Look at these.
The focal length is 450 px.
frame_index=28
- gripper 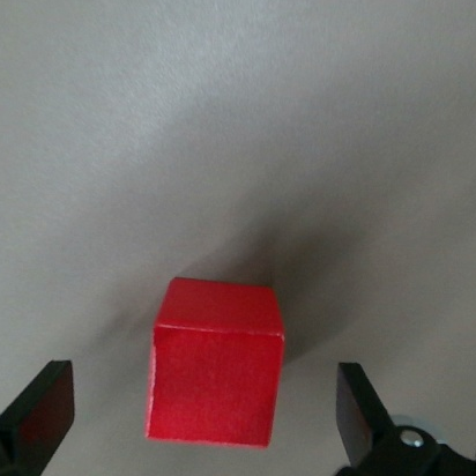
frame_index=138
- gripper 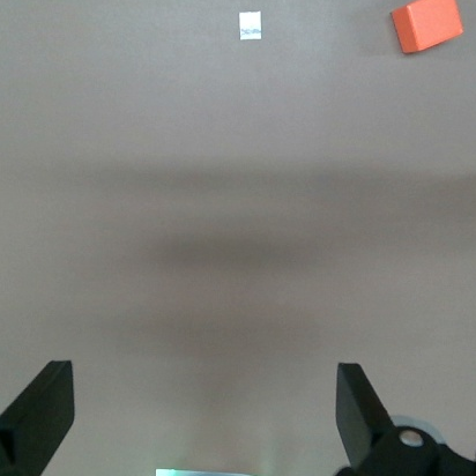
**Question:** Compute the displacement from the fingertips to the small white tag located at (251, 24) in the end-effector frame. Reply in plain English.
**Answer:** It needs 2.8 centimeters right, 23.4 centimeters up and 36.3 centimeters forward.

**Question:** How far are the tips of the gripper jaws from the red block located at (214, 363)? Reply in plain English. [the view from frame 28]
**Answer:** Around 1.6 centimeters, I'd say.

